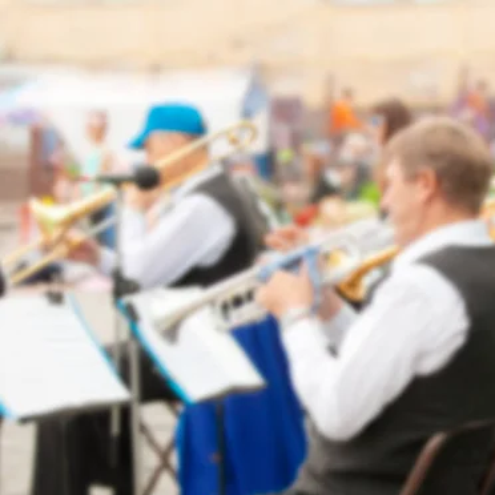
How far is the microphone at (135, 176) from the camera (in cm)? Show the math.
Opposite edges: (81, 178), (160, 178)
Physical span across the line of sight ≈ 20.7 cm
Span in pixels = 160 − 81 = 79 px
Focal length ≈ 3080 px
Depth = focal length × physical span ÷ span in pixels = 3080 × 20.7 ÷ 79 = 807.0 cm
